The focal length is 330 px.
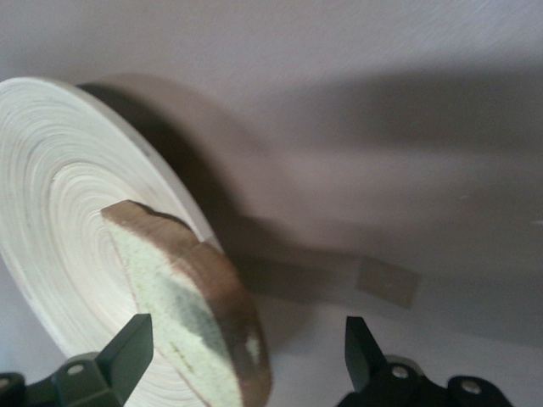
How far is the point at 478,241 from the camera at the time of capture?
13.9cm

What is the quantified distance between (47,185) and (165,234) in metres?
0.177

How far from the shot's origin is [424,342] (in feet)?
0.557

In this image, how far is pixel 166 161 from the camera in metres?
0.219

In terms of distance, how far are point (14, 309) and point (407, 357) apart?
0.588 metres

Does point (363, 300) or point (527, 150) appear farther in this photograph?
point (363, 300)

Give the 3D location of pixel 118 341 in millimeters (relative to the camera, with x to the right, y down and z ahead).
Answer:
(-59, 52, 124)

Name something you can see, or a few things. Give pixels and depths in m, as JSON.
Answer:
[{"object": "bread", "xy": [165, 292], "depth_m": 0.173}, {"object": "plate", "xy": [51, 196], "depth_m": 0.283}]

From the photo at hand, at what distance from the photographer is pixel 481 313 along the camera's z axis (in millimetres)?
150

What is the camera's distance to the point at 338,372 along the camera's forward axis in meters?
0.209

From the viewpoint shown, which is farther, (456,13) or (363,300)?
(363,300)

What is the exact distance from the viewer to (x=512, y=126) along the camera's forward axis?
0.119m

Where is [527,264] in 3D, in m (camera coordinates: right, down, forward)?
(0.104, 0.024, 0.133)

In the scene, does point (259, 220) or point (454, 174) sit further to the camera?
point (259, 220)

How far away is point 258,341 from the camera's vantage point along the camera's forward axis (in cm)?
15.4

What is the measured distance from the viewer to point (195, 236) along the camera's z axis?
0.528 feet

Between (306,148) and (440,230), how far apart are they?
0.073 m

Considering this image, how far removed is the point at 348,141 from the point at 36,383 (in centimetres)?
15.0
